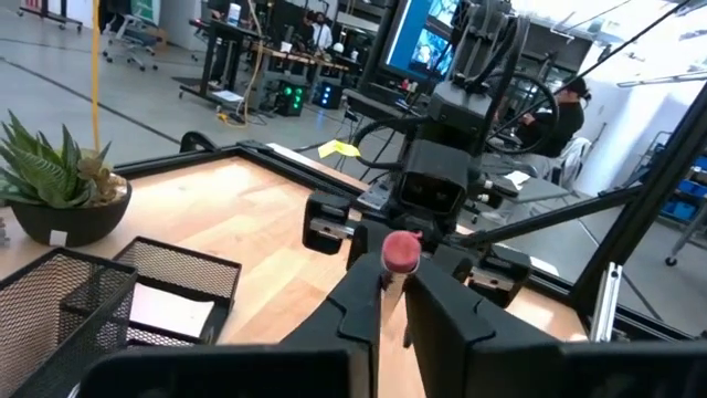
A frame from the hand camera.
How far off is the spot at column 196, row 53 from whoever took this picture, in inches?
Estimated at 221.9 in.
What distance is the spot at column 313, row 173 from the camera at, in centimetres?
It's roughly 79.9 cm from the lens.
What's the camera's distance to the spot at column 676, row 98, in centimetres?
It's about 412.4 cm away.
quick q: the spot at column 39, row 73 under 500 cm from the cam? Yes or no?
Yes.
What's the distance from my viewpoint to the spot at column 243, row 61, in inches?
Maybe 178.2 in.
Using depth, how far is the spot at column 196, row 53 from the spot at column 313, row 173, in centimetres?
Looks like 588.8 cm.
